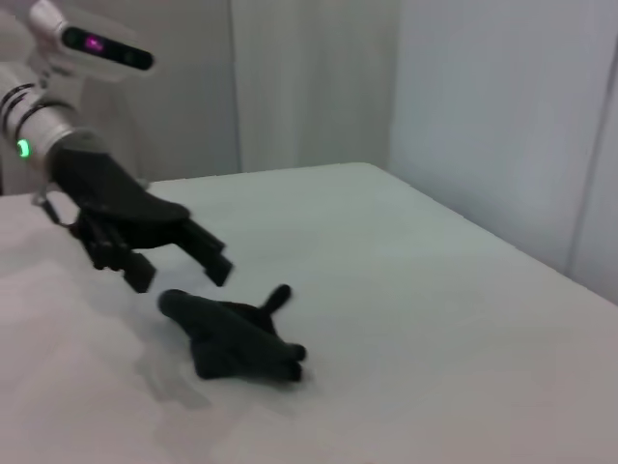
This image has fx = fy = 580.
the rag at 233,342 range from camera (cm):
43.1
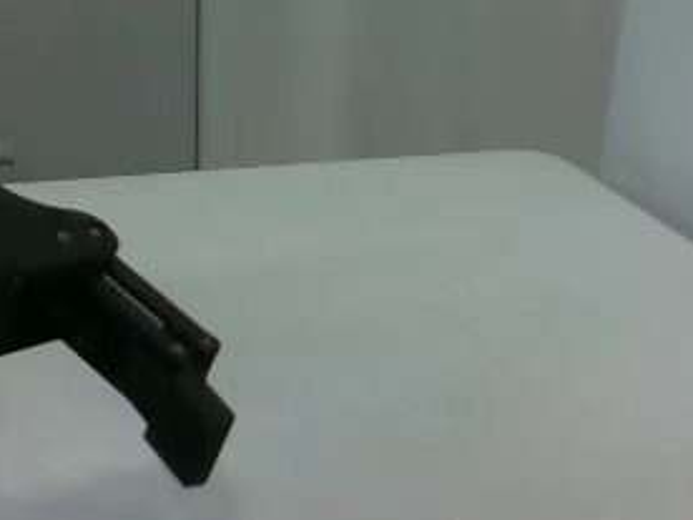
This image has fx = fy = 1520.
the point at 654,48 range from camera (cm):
87.1
